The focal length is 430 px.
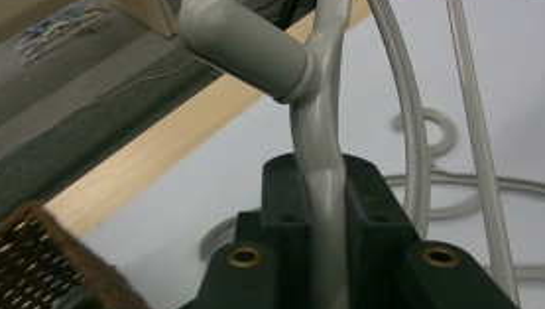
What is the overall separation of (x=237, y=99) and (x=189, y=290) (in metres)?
0.26

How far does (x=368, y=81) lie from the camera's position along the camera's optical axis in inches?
19.65

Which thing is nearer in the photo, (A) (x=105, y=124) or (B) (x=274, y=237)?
(B) (x=274, y=237)

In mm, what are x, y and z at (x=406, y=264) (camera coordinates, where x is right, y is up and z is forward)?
(23, -19, 71)

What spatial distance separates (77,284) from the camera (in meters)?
0.36

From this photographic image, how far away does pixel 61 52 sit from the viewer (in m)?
1.91

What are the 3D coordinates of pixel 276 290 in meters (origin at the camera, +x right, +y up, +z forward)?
(0.001, -0.021, 0.064)

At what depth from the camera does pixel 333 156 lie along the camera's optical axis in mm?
94

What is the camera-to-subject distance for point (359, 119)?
46.6 cm

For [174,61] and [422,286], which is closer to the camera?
[422,286]

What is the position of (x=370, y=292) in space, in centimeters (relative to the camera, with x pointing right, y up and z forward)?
(1.8, -2.6, 7.9)

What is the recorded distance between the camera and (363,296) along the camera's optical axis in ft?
0.26

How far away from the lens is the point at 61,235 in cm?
29.1

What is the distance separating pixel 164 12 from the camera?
5.691 ft

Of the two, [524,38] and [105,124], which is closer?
[524,38]

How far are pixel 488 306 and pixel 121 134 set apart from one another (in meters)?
1.57

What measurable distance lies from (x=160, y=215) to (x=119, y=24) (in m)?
1.77

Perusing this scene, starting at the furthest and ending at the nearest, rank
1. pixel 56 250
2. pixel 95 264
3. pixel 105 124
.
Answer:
pixel 105 124 > pixel 56 250 > pixel 95 264

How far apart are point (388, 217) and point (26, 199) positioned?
157.0cm

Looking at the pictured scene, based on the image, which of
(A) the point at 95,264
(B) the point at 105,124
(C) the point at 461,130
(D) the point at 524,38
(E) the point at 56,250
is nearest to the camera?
(A) the point at 95,264

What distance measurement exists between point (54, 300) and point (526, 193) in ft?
1.37

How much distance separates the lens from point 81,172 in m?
1.44

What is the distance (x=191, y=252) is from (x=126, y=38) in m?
1.71
